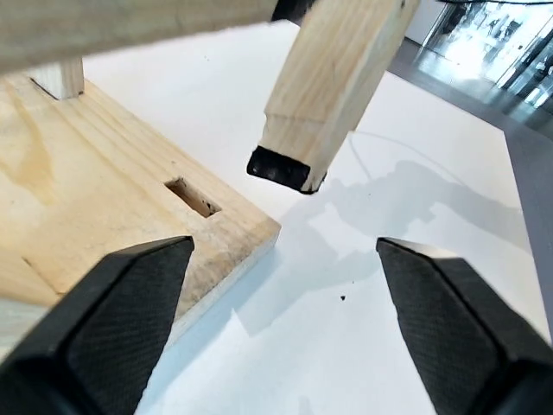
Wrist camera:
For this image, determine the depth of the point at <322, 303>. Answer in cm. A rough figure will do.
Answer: 17 cm
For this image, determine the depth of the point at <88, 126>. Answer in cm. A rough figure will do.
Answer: 18 cm
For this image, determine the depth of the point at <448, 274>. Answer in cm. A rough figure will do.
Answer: 6 cm
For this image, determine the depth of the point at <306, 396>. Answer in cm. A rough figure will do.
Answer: 13 cm
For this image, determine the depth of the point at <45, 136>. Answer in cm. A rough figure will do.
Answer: 16 cm
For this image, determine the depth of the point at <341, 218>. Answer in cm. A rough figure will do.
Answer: 23 cm
